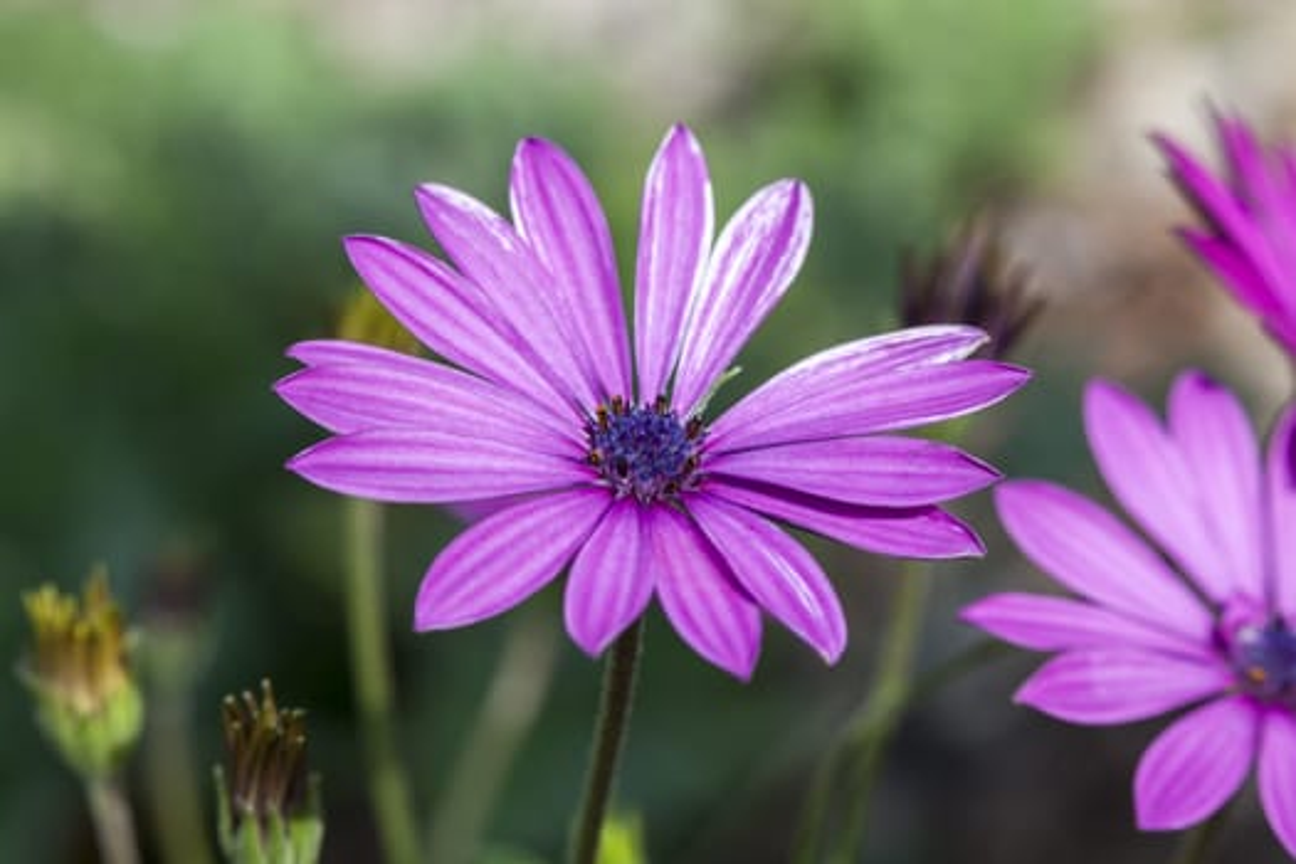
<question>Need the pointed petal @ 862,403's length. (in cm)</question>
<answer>2.7</answer>
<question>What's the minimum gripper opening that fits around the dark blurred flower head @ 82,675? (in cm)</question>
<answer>1.0</answer>
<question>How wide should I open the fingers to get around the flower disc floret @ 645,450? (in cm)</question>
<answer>1.1</answer>
